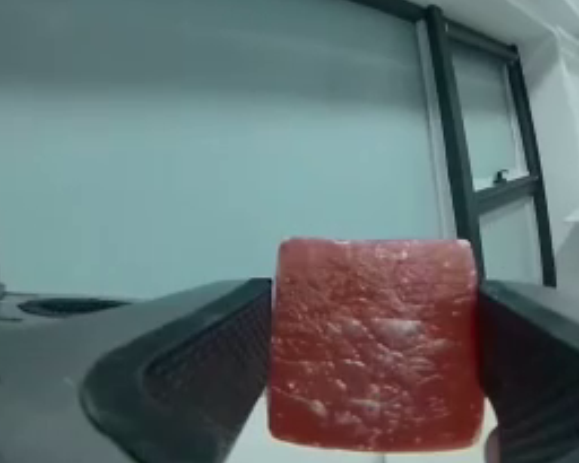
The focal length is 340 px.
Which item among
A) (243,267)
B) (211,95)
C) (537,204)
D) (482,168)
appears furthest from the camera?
(537,204)

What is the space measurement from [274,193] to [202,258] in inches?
9.84

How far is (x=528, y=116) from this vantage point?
5.404 feet

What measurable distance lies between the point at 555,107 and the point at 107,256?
2187 mm

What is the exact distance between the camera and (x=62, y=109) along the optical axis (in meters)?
0.644

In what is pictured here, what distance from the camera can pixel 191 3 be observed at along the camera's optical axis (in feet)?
2.436

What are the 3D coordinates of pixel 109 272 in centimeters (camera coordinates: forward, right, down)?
(74.6, -38.3, 10.1)

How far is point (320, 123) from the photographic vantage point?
987 mm

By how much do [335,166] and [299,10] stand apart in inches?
20.14

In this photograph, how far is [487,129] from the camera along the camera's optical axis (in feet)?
4.997

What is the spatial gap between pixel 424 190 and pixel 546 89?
118.6 cm

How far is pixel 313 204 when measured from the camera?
3.285 ft

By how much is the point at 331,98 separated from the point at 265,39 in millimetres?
277

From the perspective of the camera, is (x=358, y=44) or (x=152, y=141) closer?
(x=152, y=141)

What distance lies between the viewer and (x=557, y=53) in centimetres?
138.4

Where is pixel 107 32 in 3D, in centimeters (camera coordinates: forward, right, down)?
(66.1, -43.6, -41.1)

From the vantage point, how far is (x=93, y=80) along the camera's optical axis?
667mm

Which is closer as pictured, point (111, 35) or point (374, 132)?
point (111, 35)

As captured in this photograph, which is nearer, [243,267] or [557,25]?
[243,267]

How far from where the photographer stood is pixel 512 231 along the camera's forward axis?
168.2cm

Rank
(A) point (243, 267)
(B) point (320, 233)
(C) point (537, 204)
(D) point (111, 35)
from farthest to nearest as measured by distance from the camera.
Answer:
(C) point (537, 204) > (B) point (320, 233) > (A) point (243, 267) > (D) point (111, 35)

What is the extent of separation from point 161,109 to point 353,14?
0.760m

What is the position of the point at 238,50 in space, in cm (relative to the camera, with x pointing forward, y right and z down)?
(82.6, -15.3, -46.7)
